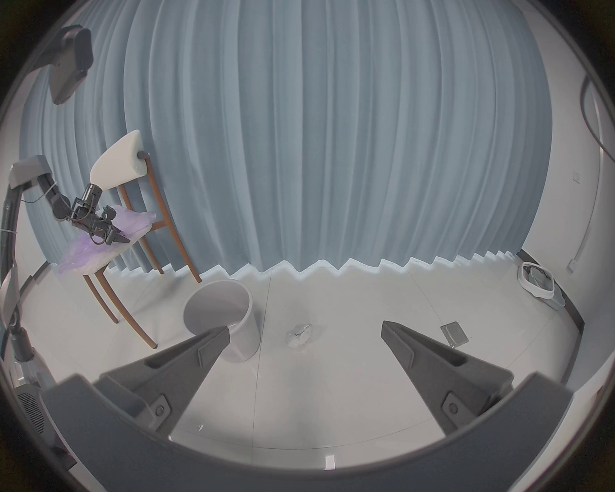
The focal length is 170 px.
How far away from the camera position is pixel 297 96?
42.6 cm

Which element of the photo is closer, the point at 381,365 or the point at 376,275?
the point at 381,365

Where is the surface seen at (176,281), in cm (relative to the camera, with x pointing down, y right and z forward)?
(20.0, -77.8, 81.4)

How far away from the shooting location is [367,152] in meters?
0.583

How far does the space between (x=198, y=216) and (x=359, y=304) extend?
34.56 inches

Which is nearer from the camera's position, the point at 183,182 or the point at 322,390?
the point at 322,390

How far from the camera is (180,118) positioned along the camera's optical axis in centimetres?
46.4

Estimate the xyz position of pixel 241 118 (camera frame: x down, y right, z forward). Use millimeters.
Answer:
(-443, -227, 457)

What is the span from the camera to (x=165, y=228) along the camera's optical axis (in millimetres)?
708

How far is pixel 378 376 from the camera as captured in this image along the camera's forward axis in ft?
1.457

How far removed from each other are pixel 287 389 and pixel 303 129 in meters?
0.868

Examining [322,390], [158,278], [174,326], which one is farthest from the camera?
[158,278]

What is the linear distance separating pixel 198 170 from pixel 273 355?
0.755 meters

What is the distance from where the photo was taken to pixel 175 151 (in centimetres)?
52.3

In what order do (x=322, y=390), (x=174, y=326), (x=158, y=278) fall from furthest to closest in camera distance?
(x=158, y=278) → (x=174, y=326) → (x=322, y=390)

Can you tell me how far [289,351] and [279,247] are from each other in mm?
499

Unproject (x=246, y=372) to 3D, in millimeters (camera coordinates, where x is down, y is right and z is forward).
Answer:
(432, -208, 470)

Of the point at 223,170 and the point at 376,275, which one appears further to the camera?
the point at 376,275

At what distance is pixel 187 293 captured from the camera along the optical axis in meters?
0.746

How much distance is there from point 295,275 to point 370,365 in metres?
0.553

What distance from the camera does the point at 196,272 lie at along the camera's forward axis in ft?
2.570

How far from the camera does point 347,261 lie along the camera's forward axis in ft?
3.124

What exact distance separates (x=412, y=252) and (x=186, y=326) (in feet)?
3.407
